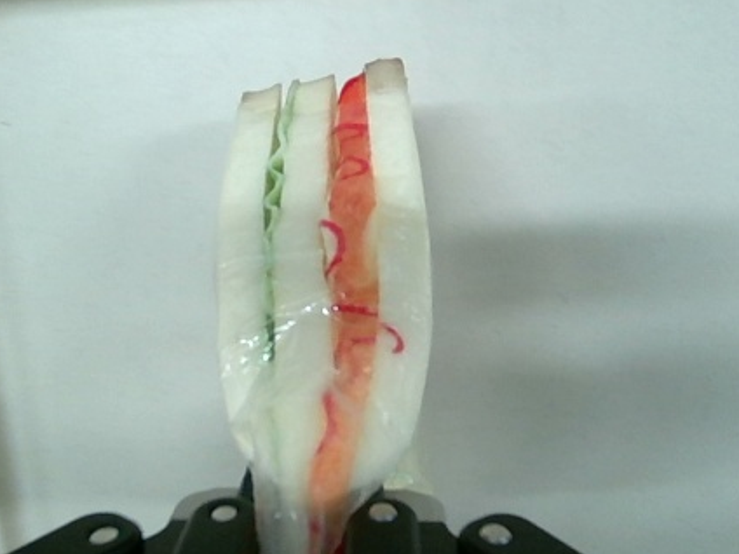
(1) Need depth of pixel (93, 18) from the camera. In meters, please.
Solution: Around 0.240 meters.
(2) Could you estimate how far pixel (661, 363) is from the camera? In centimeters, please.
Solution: 26.0 centimeters or so.
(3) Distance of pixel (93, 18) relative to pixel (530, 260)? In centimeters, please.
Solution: That's roughly 18.2 centimeters.
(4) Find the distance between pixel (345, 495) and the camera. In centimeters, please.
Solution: 12.3 centimeters.
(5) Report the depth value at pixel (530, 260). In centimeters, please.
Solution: That's 25.0 centimeters.
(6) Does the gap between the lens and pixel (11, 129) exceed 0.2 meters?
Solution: yes
